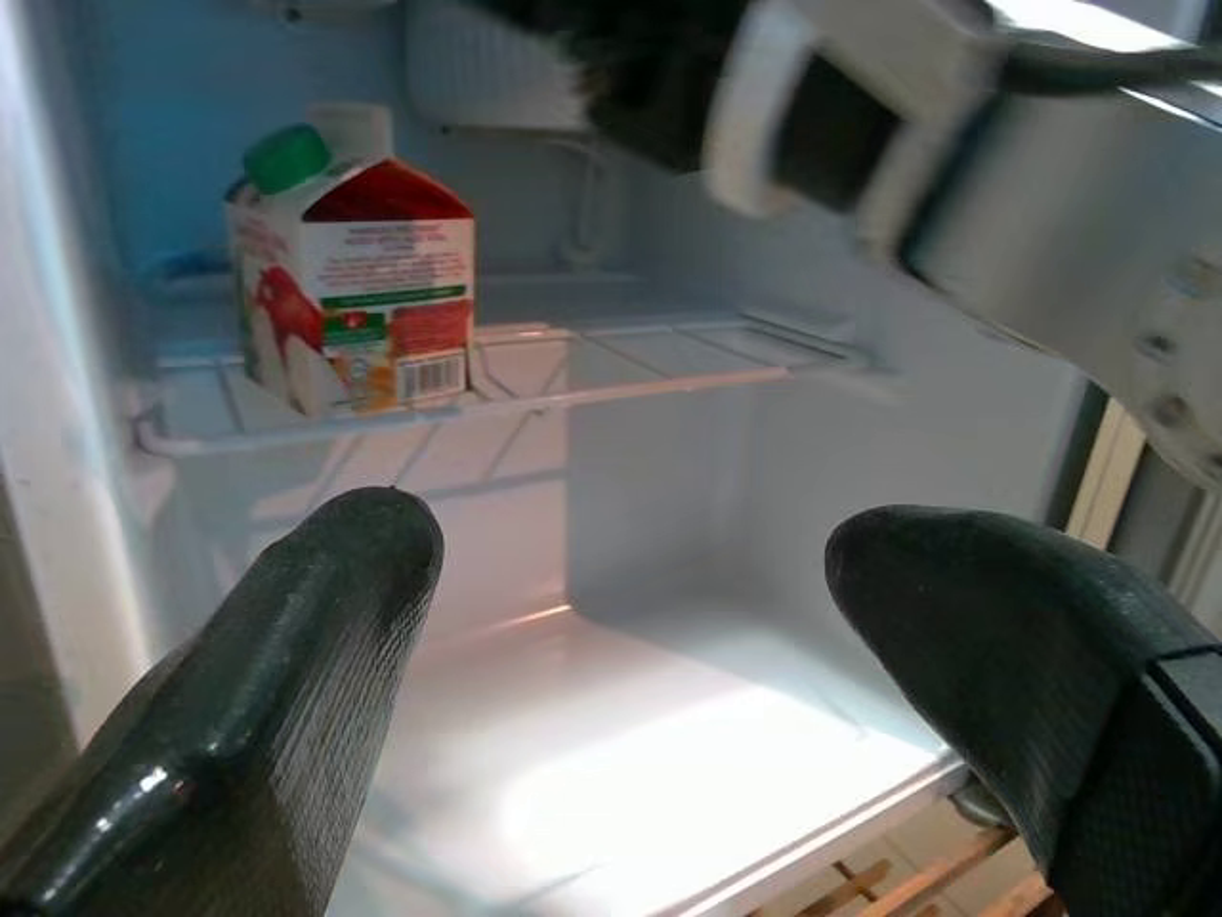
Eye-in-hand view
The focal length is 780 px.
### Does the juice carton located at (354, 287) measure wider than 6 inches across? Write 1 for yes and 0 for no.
0

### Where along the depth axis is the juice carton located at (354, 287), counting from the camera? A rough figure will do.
The juice carton located at (354, 287) sits about 11 inches away.

